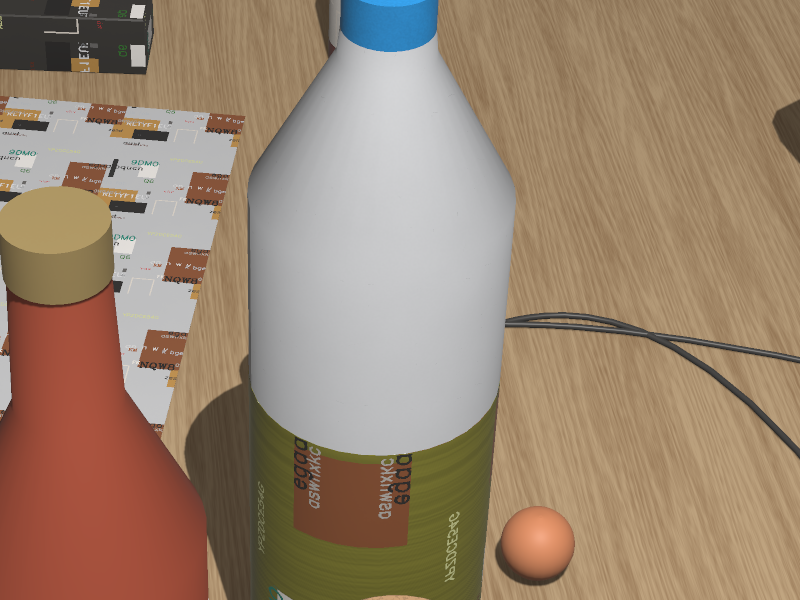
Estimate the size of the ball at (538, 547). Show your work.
Physical size: about 3.0 cm
Edges: (538, 506), (538, 580)
Apparent size = 580 - 506 = 74 px
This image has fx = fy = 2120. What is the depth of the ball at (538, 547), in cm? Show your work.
Distance from the camera = focal length * physical size / apparent size = 2120 * 3.0 / 74 = 85.9 cm
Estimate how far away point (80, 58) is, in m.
1.158
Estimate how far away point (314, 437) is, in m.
0.710
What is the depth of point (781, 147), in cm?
113.4
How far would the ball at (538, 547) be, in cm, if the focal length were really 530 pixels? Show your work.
Distance from the camera = focal length * physical size / apparent size = 530 * 3.0 / 74 = 21.5 cm
